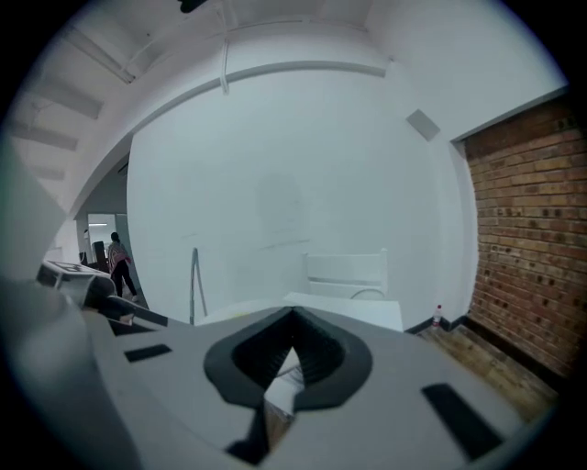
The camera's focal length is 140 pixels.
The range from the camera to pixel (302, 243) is 28 inches.
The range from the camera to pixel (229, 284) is 29 inches.
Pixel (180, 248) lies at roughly 29 inches from the camera.
